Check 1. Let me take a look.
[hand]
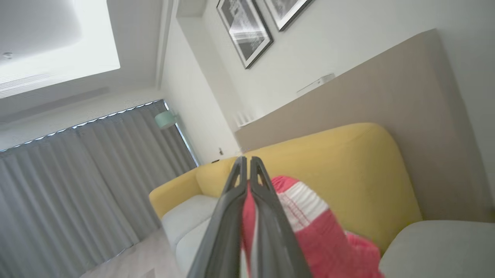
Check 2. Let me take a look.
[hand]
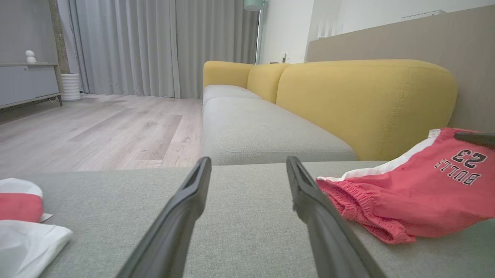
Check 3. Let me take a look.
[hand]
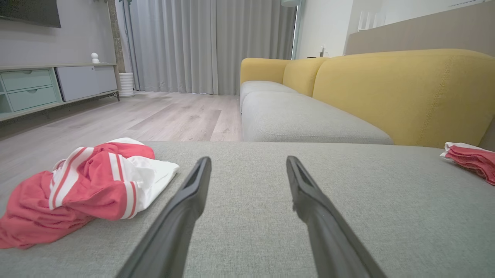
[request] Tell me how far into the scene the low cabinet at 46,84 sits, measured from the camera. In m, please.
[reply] Roughly 1.55 meters.
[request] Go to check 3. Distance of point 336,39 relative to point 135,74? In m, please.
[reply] About 3.35 meters apart.
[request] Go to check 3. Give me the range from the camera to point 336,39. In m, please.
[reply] About 1.89 meters from the camera.
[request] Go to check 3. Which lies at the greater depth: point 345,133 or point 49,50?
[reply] That's point 49,50.
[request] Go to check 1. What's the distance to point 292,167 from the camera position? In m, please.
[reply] 0.90 meters.
